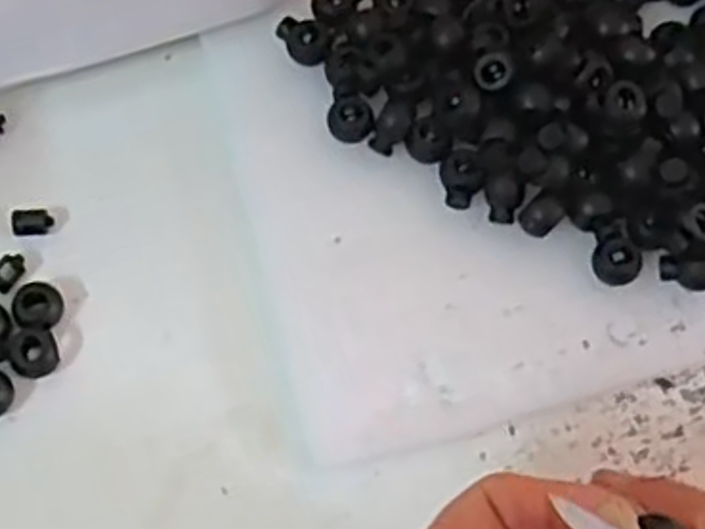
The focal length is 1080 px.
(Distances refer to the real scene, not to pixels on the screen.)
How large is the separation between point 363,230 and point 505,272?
0.179 feet

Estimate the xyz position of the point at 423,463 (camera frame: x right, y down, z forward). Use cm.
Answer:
(2.5, 7.0, 37.7)

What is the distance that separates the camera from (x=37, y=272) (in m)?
0.397

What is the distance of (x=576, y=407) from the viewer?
390mm

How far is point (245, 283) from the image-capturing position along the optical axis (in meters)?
0.397

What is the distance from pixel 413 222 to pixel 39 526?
170mm

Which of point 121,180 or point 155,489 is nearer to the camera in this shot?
point 155,489

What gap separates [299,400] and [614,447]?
114 mm

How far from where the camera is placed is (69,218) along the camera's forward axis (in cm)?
40.8

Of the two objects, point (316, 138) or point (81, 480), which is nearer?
point (81, 480)

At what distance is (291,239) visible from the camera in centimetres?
40.1

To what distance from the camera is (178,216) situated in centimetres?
40.7

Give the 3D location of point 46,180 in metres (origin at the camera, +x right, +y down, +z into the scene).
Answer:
(-0.117, -0.032, 0.414)

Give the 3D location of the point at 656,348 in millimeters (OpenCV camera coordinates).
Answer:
(111, 31, 391)

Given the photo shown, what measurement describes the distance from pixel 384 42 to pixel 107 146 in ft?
0.375

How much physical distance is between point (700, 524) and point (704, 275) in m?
0.135

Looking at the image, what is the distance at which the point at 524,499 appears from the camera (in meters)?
0.299

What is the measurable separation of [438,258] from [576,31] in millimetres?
104

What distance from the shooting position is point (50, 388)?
15.11 inches

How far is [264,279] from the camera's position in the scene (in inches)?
15.63

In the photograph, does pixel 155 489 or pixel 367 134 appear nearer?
pixel 155 489
